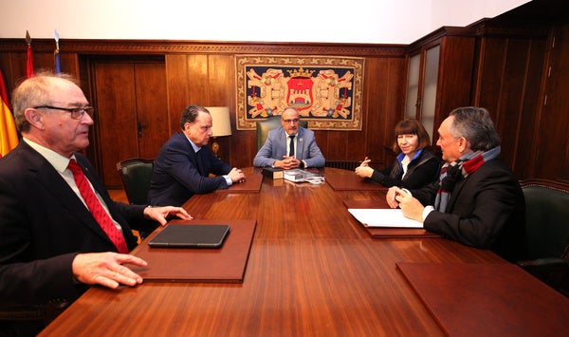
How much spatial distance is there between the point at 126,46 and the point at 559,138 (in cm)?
524

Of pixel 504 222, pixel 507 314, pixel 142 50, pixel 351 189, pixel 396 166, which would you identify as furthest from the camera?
pixel 142 50

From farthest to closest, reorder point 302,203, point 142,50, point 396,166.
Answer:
1. point 142,50
2. point 396,166
3. point 302,203

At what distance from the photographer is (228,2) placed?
455cm

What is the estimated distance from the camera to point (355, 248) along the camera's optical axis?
3.93 ft

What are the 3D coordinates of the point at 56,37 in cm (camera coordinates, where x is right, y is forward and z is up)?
(-302, 440, 173)

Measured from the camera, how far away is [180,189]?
2.25 meters

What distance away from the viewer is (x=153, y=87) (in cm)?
509

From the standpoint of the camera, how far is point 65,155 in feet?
4.49

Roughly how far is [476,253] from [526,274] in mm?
194

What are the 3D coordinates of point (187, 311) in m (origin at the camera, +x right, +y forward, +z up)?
(-0.24, 0.81, -0.35)

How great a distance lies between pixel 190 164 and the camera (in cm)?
218

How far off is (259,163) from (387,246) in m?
1.98

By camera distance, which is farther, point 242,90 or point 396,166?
point 242,90

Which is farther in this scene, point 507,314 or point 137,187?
point 137,187

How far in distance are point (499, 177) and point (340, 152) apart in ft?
11.8

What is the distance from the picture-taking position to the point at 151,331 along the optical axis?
74 centimetres

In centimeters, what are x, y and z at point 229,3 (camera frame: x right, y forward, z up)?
(-75, 455, 226)

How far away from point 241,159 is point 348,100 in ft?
5.79

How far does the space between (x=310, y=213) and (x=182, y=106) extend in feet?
11.9

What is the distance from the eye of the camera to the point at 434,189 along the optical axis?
2.05m

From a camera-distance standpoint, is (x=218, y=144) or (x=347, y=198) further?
(x=218, y=144)

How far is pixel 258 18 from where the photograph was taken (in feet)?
15.1
